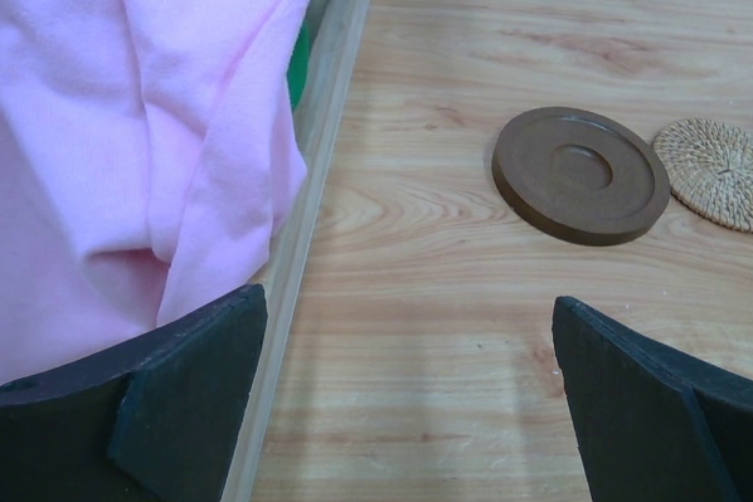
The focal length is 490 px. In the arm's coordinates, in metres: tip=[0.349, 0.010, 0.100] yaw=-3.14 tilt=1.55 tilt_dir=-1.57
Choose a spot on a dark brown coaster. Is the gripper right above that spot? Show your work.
Dark brown coaster: pixel (572, 170)
Where the gripper would land: (394, 407)
Gap right in the image ≈ 0.104 m
Gap up in the image ≈ 0.150 m
Image right, in the arm's axes = (cos(yaw), sin(yaw)) = (cos(-3.14), sin(-3.14)) = (-1.000, -0.002)
Image up, in the arm's axes = (-sin(yaw), cos(yaw)) = (0.002, -1.000)
Move = gap right × image right + gap up × image up = 0.104 × (-1.000, -0.002) + 0.150 × (0.002, -1.000) = (-0.104, -0.150) m
Target = tip + move = (0.349, 0.010) + (-0.104, -0.150) = (0.245, -0.140) m
Length of the move = √((-0.104)² + (-0.150)²) = 0.183 m
Lined up (within 0.02 m)? 0.183 ≥ 0.02, so no
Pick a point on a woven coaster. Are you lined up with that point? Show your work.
Woven coaster: pixel (725, 174)
Where the gripper would land: (394, 407)
Gap right in the image ≈ 0.210 m
Gap up in the image ≈ 0.160 m
Image right, in the arm's axes = (cos(yaw), sin(yaw)) = (cos(-3.14), sin(-3.14)) = (-1.000, -0.002)
Image up, in the arm's axes = (-sin(yaw), cos(yaw)) = (0.002, -1.000)
Move = gap right × image right + gap up × image up = 0.210 × (-1.000, -0.002) + 0.160 × (0.002, -1.000) = (-0.210, -0.160) m
Target = tip + move = (0.349, 0.010) + (-0.210, -0.160) = (0.139, -0.150) m
Length of the move = √((-0.210)² + (-0.160)²) = 0.264 m
Lined up (within 0.02 m)? 0.264 ≥ 0.02, so no
